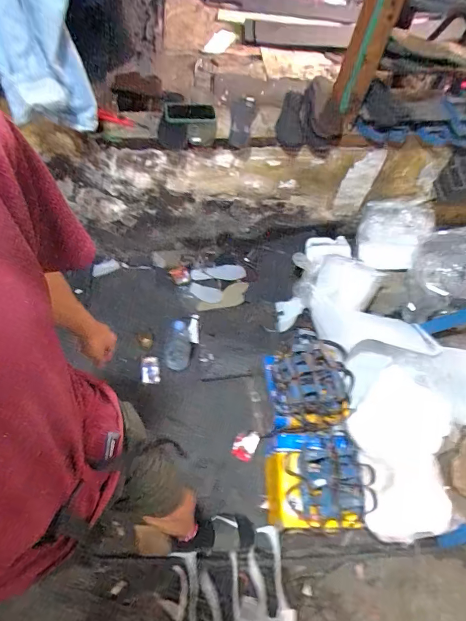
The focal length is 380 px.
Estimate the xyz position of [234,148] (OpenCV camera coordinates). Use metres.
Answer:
(0.004, -0.547, 1.301)

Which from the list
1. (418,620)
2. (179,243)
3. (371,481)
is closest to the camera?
(371,481)

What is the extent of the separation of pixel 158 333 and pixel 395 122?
1.134 meters

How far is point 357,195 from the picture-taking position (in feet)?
5.034

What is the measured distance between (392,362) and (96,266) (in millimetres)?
1256

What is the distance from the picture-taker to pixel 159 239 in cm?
166.5

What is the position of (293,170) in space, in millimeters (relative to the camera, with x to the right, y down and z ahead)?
(220, -511, 1409)

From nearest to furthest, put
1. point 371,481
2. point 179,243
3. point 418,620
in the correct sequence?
point 371,481, point 418,620, point 179,243

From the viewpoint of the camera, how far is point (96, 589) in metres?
1.147

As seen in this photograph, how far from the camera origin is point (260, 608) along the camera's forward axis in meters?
1.141

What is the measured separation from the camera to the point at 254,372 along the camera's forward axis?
1486 mm

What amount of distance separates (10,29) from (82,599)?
143.8 cm

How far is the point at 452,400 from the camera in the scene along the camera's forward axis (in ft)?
4.562

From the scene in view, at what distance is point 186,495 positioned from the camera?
0.825 meters

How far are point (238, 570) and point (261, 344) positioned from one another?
0.760m

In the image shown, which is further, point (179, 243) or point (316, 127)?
point (179, 243)

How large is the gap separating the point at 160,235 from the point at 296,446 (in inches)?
39.87

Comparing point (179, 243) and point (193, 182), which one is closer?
point (193, 182)

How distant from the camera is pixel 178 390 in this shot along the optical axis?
1.452m

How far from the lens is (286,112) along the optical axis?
52.08 inches

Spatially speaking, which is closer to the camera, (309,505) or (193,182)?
(309,505)

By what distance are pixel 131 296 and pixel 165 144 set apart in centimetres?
65.4

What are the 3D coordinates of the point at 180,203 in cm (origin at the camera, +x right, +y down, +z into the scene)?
(-20.6, -42.1, 150.9)
